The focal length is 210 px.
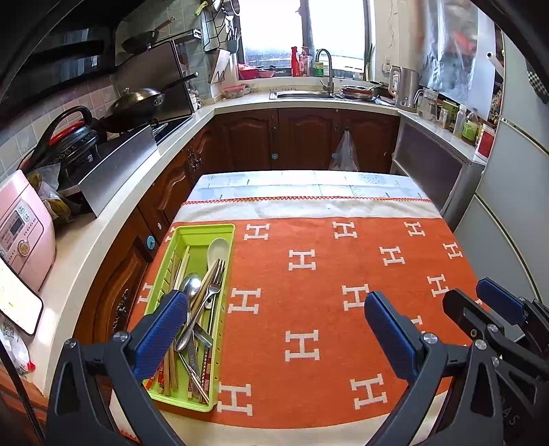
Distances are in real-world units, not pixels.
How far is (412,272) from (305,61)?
64.95 inches

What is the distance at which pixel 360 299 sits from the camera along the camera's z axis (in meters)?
0.299

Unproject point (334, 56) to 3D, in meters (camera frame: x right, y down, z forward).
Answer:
(0.486, -1.411, 1.186)

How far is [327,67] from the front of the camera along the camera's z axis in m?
1.222

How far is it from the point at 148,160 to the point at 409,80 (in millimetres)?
1439

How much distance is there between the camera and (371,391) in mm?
195

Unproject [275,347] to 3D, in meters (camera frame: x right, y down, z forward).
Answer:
(0.003, 0.155, 0.258)

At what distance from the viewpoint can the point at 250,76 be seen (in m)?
1.282

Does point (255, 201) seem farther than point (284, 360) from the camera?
Yes

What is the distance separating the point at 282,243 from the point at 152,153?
508mm

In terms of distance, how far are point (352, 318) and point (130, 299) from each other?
0.469 metres

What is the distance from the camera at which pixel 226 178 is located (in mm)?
585

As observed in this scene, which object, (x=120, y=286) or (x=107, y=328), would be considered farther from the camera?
(x=120, y=286)

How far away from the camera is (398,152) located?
3.430ft

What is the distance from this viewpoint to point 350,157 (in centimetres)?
114.7

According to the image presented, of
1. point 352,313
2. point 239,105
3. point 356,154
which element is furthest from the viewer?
point 356,154

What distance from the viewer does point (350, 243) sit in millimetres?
382

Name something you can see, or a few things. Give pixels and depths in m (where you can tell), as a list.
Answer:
- stove (166, 131): 0.716 m
- sink (302, 94)
- pink cooker (24, 233)
- orange cloth (309, 309): 0.296 m
- pale blue sheet (309, 182): 0.545 m
- fork (214, 285): 0.317 m
